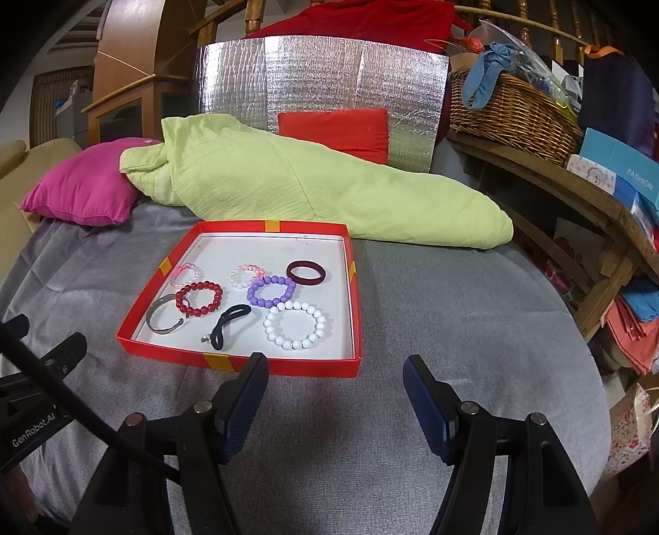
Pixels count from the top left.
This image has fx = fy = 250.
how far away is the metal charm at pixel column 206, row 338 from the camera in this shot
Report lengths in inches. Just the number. 9.6
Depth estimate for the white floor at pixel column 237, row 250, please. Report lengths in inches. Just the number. 14.9
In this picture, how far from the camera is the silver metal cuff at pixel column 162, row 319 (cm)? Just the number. 25.8
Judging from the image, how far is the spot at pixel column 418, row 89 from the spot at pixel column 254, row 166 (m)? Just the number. 0.775
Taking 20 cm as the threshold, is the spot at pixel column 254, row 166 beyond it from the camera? Yes
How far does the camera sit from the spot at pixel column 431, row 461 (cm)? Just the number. 16.5
